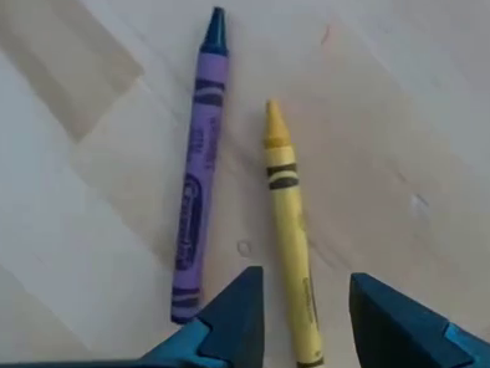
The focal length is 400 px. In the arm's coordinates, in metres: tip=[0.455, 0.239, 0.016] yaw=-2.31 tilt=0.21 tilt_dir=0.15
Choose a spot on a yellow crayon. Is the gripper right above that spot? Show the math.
Yellow crayon: pixel (290, 248)
Spot straight below the gripper: (319, 268)
Error right in the image ≈ -0.007 m
Error up in the image ≈ 0.008 m
Image right, in the arm's axes = (cos(yaw), sin(yaw)) = (cos(-2.31), sin(-2.31)) = (-0.674, -0.739)
Image up, in the arm's axes = (-sin(yaw), cos(yaw)) = (0.739, -0.674)
Move = error right · image right + error up · image up = -0.007 · (-0.674, -0.739) + 0.008 · (0.739, -0.674) = (0.011, 0.000) m
New position = tip + move = (0.455, 0.239) + (0.011, 0.000) = (0.466, 0.239) m
Length of the move = √(0.011² + 0.000²) = 0.011 m
Lined up (within 0.02 m)? 0.011 < 0.02, so yes
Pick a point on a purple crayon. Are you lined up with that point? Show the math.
Purple crayon: pixel (194, 169)
Spot straight below the gripper: (319, 268)
Error right in the image ≈ -0.035 m
Error up in the image ≈ 0.030 m
Image right, in the arm's axes = (cos(yaw), sin(yaw)) = (cos(-2.31), sin(-2.31)) = (-0.674, -0.739)
Image up, in the arm's axes = (-sin(yaw), cos(yaw)) = (0.739, -0.674)
Move = error right · image right + error up · image up = -0.035 · (-0.674, -0.739) + 0.030 · (0.739, -0.674) = (0.046, 0.006) m
New position = tip + move = (0.455, 0.239) + (0.046, 0.006) = (0.501, 0.245) m
Length of the move = √(0.046² + 0.006²) = 0.046 m
Lined up (within 0.02 m)? 0.046 ≥ 0.02, so no
